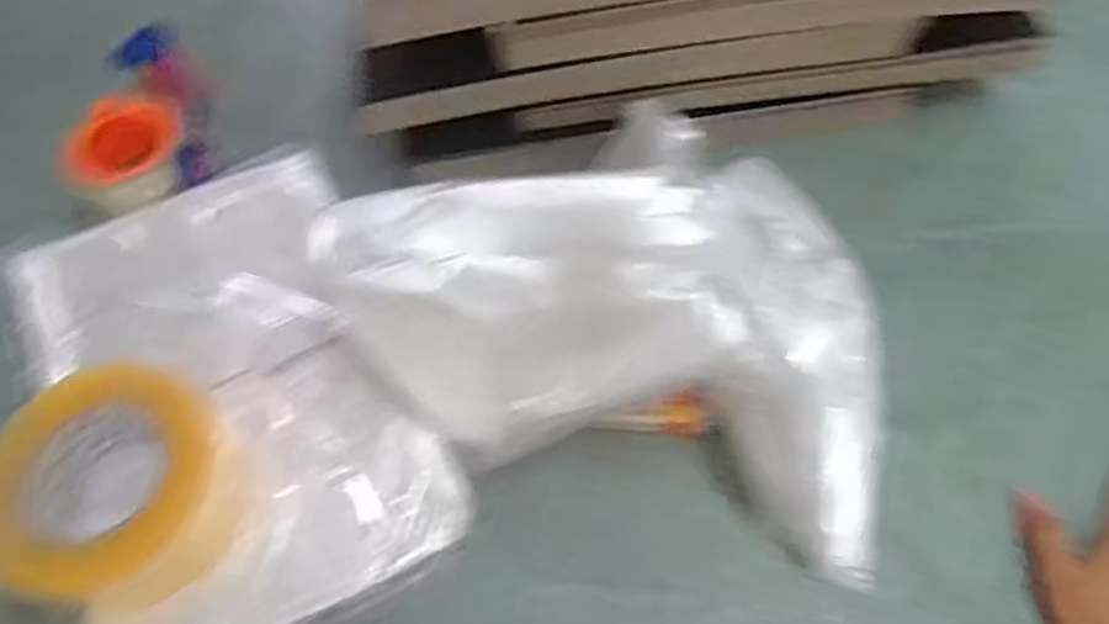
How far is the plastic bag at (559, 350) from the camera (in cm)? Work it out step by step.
Edges: (317, 219), (883, 404)
Actual span: about 34.8 cm
Apparent span = sqrt((883 - 317)^2 + (404 - 219)^2) = 595 px
Focal length: about 800 px
Depth = focal length * actual span / apparent span = 800 * 34.8 / 595 = 46.8 cm
